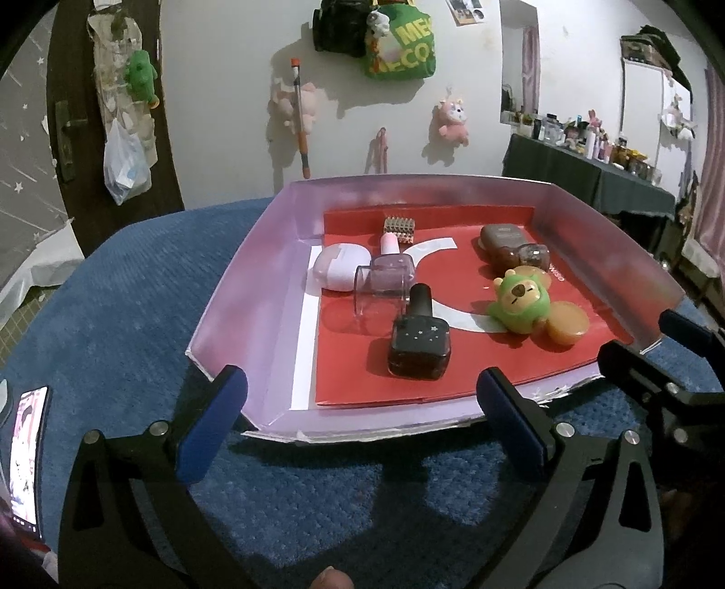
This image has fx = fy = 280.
[request] Please determine how far apart the dark bottle located at (419, 340) and the tray located at (236, 290) are. In inches, please. Roughly is fine. Format: JSON
[reply] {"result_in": 4}
[request] Does a 0.6 in opening suffice to grasp the dark bottle across its width? Format: JSON
[reply] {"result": false}
[request] Guess how far the tray is from the lens. In inches, please. Roughly is fine. Format: JSON
[reply] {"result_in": 5}
